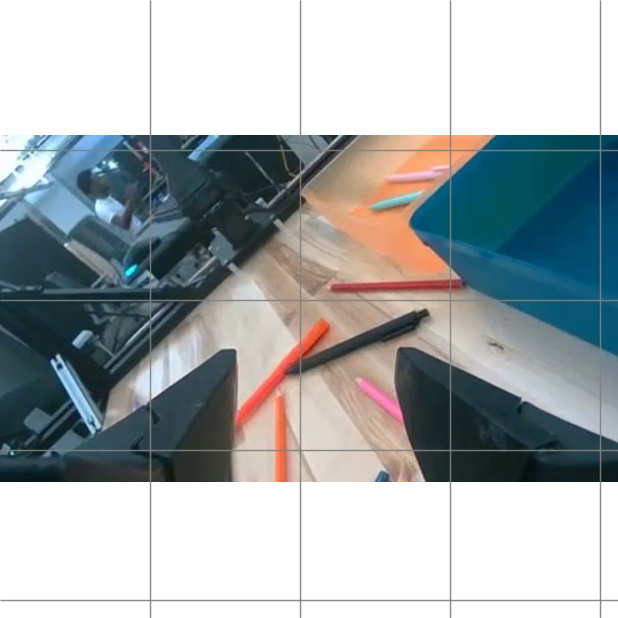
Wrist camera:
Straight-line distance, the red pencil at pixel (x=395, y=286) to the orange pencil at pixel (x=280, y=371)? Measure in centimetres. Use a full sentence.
The direct distance between the red pencil at pixel (x=395, y=286) and the orange pencil at pixel (x=280, y=371) works out to 13.4cm.
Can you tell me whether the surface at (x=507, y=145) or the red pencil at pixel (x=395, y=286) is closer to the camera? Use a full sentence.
Of the two, the surface at (x=507, y=145) and the red pencil at pixel (x=395, y=286), the one nearest the camera is the surface at (x=507, y=145).
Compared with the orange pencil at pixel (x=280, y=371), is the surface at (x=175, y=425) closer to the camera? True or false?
true
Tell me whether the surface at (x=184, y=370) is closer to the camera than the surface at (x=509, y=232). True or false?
false
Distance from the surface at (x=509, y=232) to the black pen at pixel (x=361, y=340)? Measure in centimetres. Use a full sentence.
The straight-line distance between the black pen at pixel (x=361, y=340) and the surface at (x=509, y=232) is 14.0cm.
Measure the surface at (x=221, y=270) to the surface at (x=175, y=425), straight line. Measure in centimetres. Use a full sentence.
The distance separating the surface at (x=221, y=270) and the surface at (x=175, y=425) is roughly 71.3cm.
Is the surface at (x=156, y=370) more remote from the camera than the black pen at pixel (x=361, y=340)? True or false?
true
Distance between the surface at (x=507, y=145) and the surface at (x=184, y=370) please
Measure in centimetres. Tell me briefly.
Straight-line distance, the surface at (x=507, y=145) to the surface at (x=184, y=370): 46.6cm.
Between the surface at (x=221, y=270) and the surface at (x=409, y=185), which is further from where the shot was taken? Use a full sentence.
In this photo, of the surface at (x=409, y=185) and the surface at (x=221, y=270), the more distant one is the surface at (x=221, y=270).
